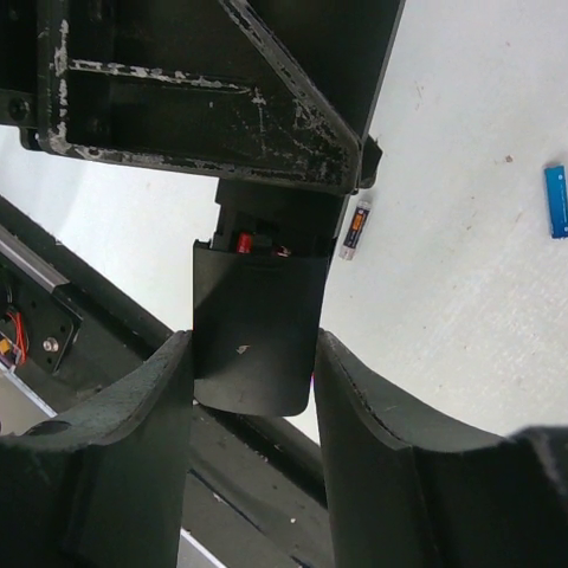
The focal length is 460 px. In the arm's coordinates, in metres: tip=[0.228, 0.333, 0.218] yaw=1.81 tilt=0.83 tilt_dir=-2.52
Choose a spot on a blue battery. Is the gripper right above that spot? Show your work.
Blue battery: at (554, 174)
Spot straight below the gripper: (254, 339)
Offset right in the picture ≈ 0.112 m
Offset up in the picture ≈ 0.065 m
Picture right, in the arm's axes = (cos(yaw), sin(yaw)) = (cos(1.81), sin(1.81)) = (-0.237, 0.972)
Picture up, in the arm's axes = (-sin(yaw), cos(yaw)) = (-0.972, -0.237)
Move = offset right * picture right + offset up * picture up = 0.112 * (-0.237, 0.972) + 0.065 * (-0.972, -0.237) = (-0.090, 0.093) m
Target = tip + move = (0.228, 0.333) + (-0.090, 0.093) = (0.138, 0.426) m
Length of the move = sqrt((-0.090)^2 + 0.093^2) = 0.129 m
Lined up (within 0.02 m)? 0.129 >= 0.02, so no
